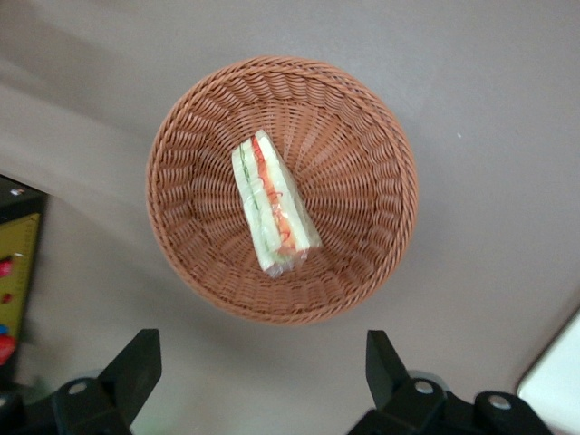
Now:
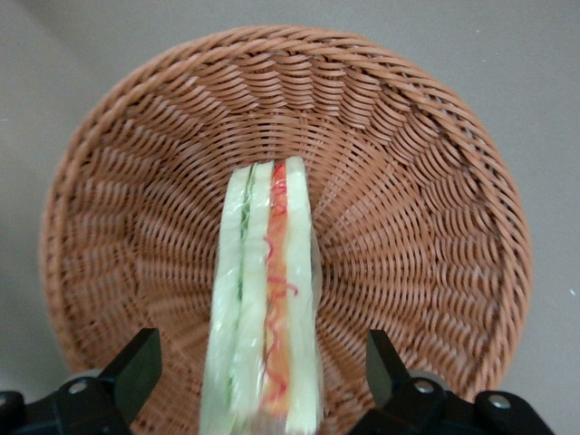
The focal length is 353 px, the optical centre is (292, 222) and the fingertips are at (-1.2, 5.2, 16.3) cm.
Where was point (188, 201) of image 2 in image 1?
[216, 180]
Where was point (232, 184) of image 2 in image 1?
[233, 159]
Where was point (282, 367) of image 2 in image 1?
[285, 226]
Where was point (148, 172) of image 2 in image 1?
[188, 175]
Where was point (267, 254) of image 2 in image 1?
[262, 183]
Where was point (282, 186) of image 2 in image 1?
[258, 149]
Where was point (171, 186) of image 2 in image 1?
[204, 176]
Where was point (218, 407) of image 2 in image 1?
[264, 253]
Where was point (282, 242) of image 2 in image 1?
[267, 174]
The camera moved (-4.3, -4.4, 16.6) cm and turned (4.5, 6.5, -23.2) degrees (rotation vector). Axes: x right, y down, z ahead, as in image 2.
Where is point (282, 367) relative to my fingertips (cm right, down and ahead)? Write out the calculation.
In image 1: (285, 226)
Lens distortion: small
With the camera's turn undone = (285, 226) rotated by (-4.5, -6.5, 23.2) degrees = (239, 242)
Disparity in y = 242 - 367 = -125 px
Pixels from centre = 242 - 222 = 20 px
Depth = (focal length × move down - pixels from centre × move ahead) / disparity = (353 × (-4.4) - 20 × 16.6) / (-125) = (-1553.2 - 332) / (-125) = -1885.2 / (-125) = 15.1 cm
Right of the camera = (x - centre x) × depth / focal length = (282 - 292) × 15.1 / 353 = -0.4 cm
Down from the camera = (y - centre y) × depth / focal length = (367 - 222) × 15.1 / 353 = 6.2 cm
Offset = (right, down, depth) - fingertips = (-0.4, 6.2, 15.1) - (-1.2, 5.2, 16.3) = (0.8, 1.0, -1.2) cm
Would the fingertips close on that exact spot? yes
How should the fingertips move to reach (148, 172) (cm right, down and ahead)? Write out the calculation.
In image 1: (188, 175)
Lens distortion: small, but there's too little parallax to triangulate reliably
Depth ≈ 24.6 cm
Right of the camera = (x - centre x) × depth / focal length = (148 - 292) × 24.6 / 353 = -10.0 cm
Down from the camera = (y - centre y) × depth / focal length = (172 - 222) × 24.6 / 353 = -3.5 cm
Offset = (right, down, depth) - fingertips = (-10.0, -3.5, 24.6) - (-1.2, 5.2, 16.3) = (-8.8, -8.7, 8.3) cm
Would the fingertips close on that exact spot? no
